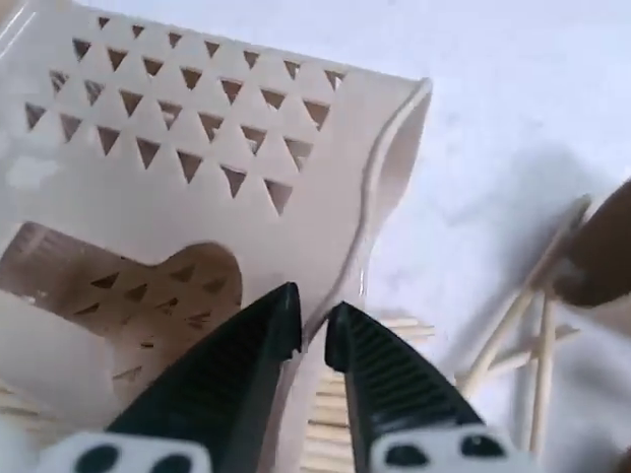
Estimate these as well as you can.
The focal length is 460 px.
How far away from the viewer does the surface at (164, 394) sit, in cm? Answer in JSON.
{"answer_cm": 9.1}
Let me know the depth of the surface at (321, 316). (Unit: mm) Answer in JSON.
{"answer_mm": 143}
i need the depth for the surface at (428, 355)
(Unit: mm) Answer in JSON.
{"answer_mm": 187}
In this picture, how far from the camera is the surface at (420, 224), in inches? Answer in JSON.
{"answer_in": 7.9}
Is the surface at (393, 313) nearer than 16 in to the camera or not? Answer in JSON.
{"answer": true}
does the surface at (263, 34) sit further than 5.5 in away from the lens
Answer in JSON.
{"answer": true}
